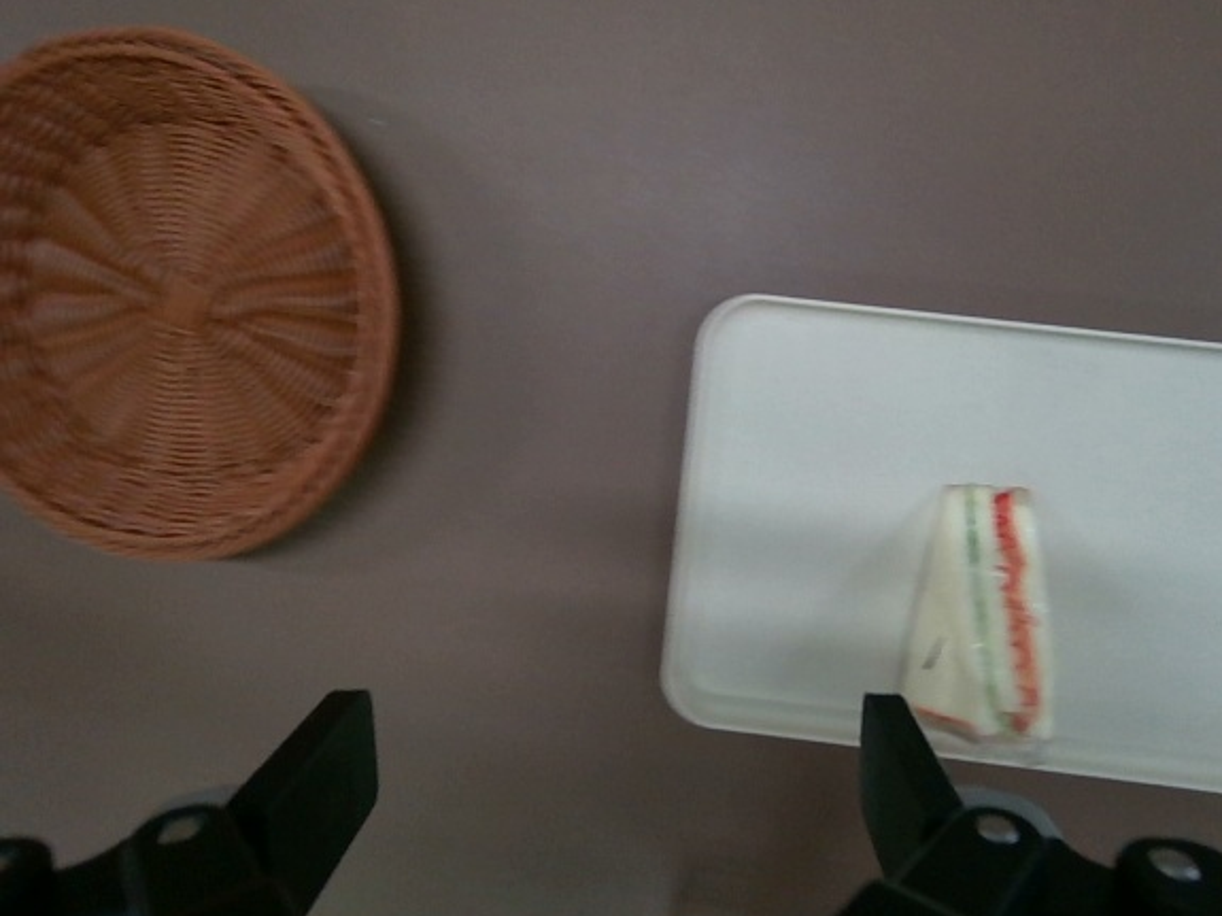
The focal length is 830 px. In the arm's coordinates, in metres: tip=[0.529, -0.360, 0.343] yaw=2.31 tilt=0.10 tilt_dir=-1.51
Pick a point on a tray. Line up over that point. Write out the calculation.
Tray: at (1186, 468)
Going straight down, the gripper lands at: (708, 469)
Error right in the picture ≈ 0.278 m
Error up in the picture ≈ 0.001 m
Picture right, in the arm's axes = (cos(yaw), sin(yaw)) = (cos(2.31), sin(2.31)) = (-0.674, 0.739)
Picture up, in the arm's axes = (-sin(yaw), cos(yaw)) = (-0.739, -0.674)
Move = error right × picture right + error up × picture up = 0.278 × (-0.674, 0.739) + 0.001 × (-0.739, -0.674) = (-0.188, 0.205) m
Target = tip + move = (0.529, -0.360) + (-0.188, 0.205) = (0.341, -0.155) m
Length of the move = √((-0.188)² + 0.205²) = 0.278 m
Lined up already (within 0.02 m)? 0.278 ≥ 0.02, so no
